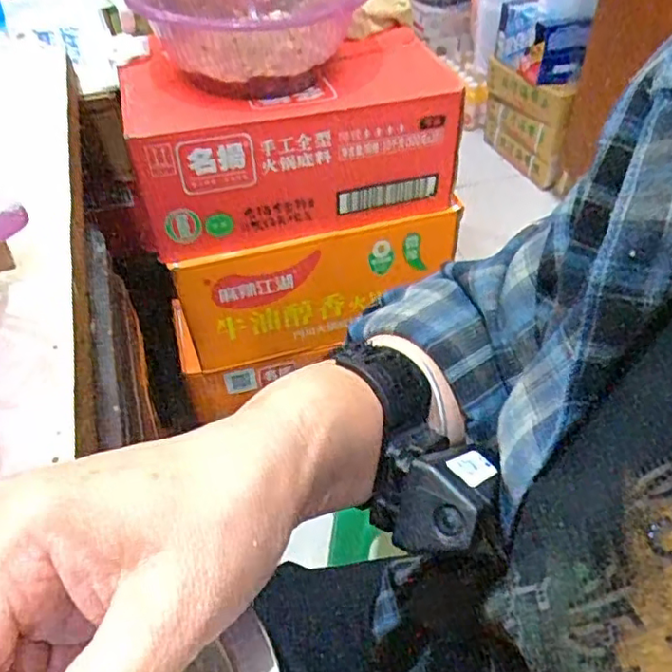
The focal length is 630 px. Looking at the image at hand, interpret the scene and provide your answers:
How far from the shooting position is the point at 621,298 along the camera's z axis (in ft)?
0.638

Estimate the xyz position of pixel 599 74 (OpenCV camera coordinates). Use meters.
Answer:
(0.770, -0.764, 1.828)

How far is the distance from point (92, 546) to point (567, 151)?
202.5 cm

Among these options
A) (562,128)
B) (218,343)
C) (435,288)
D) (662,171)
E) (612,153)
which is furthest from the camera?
(562,128)

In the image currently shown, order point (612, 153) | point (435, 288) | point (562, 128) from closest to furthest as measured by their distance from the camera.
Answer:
point (612, 153) → point (435, 288) → point (562, 128)

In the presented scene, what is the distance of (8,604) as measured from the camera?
144 millimetres

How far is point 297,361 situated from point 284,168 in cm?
37.5

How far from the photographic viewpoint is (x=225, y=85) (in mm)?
797

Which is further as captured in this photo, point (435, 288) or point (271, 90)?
point (271, 90)

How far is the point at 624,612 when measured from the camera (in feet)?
0.577

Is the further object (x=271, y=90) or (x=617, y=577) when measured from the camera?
(x=271, y=90)

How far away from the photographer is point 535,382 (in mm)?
236

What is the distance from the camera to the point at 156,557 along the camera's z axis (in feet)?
0.510

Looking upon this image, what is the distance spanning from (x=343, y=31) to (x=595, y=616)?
0.821m

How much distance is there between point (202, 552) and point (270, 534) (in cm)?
2.3

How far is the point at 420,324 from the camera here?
296 millimetres

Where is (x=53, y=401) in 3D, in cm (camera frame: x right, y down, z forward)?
(-16.3, 3.8, 36.2)

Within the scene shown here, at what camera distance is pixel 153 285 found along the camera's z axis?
0.874 meters

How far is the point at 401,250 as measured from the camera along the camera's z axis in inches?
37.42

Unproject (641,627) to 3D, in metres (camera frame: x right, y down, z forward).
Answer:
(0.082, 0.078, 0.168)

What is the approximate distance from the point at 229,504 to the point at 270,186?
70.8 cm

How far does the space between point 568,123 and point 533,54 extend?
232 millimetres

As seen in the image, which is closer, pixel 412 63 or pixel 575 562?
pixel 575 562
